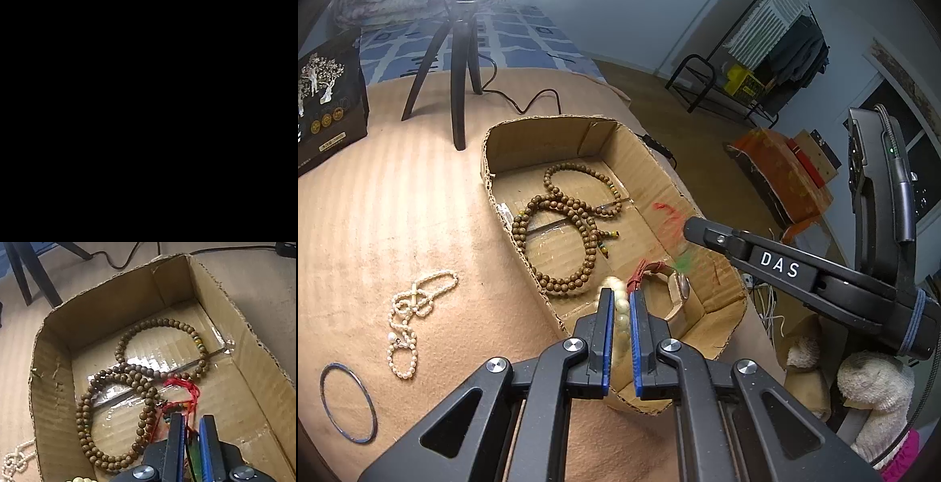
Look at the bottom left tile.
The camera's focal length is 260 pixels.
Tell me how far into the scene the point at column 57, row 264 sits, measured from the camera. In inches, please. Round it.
Roughly 17 inches.
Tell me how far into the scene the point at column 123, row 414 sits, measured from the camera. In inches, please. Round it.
Roughly 9 inches.
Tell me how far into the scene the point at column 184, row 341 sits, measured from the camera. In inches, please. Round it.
Roughly 10 inches.
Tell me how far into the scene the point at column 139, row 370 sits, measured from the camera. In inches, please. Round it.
Roughly 10 inches.
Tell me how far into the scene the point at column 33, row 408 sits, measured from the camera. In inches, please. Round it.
Roughly 8 inches.
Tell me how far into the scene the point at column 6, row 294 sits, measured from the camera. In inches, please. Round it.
Roughly 18 inches.
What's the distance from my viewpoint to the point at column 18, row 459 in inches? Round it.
Roughly 10 inches.
